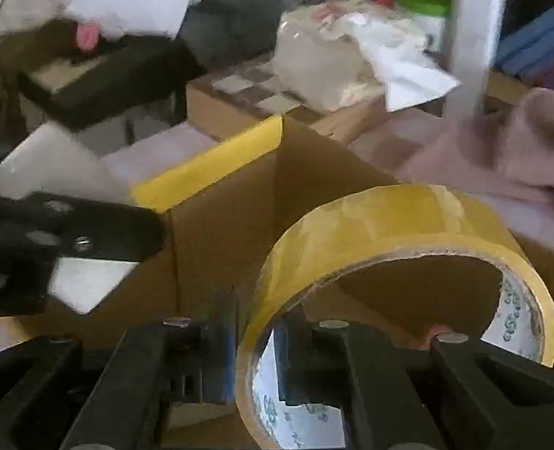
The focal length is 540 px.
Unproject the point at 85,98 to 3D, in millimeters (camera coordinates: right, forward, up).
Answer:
(-222, 597, 145)

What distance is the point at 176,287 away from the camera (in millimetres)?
350

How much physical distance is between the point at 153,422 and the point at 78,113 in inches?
23.53

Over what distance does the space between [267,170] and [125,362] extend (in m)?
0.289

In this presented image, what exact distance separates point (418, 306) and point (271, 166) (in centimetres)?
13.3

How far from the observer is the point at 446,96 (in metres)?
0.579

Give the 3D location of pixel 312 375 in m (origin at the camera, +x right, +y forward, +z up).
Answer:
(0.006, 0.092, -0.026)

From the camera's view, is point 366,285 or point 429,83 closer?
point 366,285

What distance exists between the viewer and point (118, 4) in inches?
25.81

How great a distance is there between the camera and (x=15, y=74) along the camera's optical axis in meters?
0.656

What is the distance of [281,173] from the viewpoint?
370 millimetres

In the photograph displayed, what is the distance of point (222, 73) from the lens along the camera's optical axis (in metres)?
0.555

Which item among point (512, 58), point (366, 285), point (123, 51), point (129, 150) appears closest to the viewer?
point (366, 285)

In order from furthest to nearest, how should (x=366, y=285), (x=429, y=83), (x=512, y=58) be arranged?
(x=512, y=58) → (x=429, y=83) → (x=366, y=285)

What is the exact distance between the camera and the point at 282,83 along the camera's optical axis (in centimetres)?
52.0

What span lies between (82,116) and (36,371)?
1.918ft

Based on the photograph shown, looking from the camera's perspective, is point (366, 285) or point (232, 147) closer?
point (232, 147)

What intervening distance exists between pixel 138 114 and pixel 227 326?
0.618 meters

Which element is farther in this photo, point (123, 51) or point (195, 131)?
point (123, 51)

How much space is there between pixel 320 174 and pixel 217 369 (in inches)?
10.35

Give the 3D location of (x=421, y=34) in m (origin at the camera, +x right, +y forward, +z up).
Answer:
(0.141, 0.491, 0.181)

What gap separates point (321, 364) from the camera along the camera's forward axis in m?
0.093

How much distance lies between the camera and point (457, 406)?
0.238 ft
